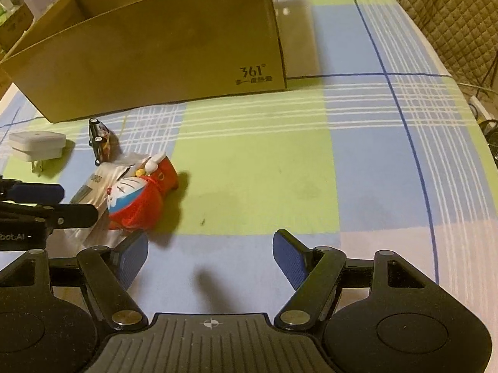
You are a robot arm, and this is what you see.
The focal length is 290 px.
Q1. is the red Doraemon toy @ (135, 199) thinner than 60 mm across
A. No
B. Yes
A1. B

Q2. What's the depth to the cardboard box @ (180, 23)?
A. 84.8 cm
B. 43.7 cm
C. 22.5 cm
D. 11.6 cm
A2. C

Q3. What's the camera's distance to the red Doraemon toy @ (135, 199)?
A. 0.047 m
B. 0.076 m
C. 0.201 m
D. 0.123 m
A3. C

